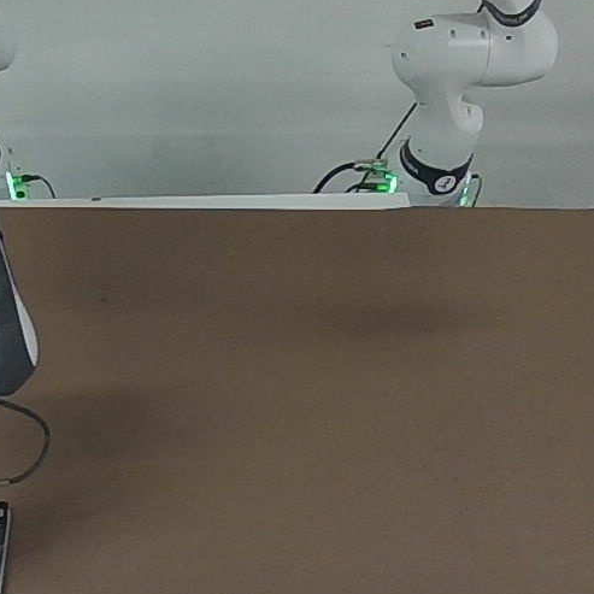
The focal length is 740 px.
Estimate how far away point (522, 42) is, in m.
1.09
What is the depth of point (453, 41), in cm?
110.0
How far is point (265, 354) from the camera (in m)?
1.07
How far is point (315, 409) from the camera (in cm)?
102.0
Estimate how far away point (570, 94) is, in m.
1.84
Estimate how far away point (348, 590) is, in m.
0.88
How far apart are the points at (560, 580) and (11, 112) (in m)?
1.54
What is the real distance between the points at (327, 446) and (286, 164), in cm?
117.5
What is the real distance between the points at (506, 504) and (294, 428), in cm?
28.3
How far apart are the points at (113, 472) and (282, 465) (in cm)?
21.9
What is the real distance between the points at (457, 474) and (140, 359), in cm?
45.5
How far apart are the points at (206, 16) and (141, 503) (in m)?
1.16
